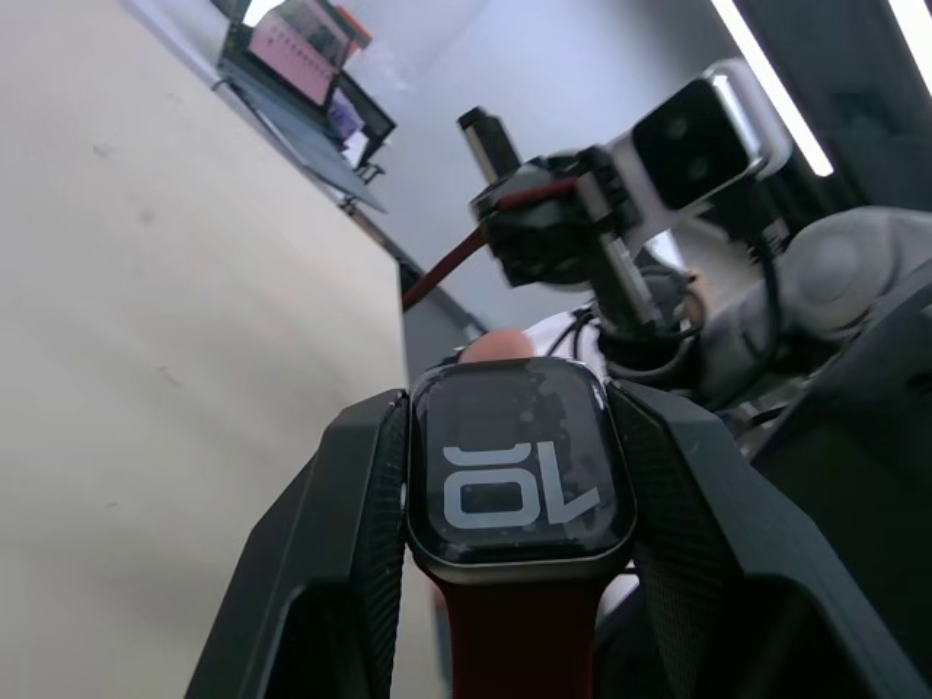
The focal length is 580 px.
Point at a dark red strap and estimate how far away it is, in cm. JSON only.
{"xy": [522, 637], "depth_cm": 7.9}
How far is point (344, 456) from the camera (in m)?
0.075
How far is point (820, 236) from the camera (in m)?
0.300
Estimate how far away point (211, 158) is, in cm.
48.5
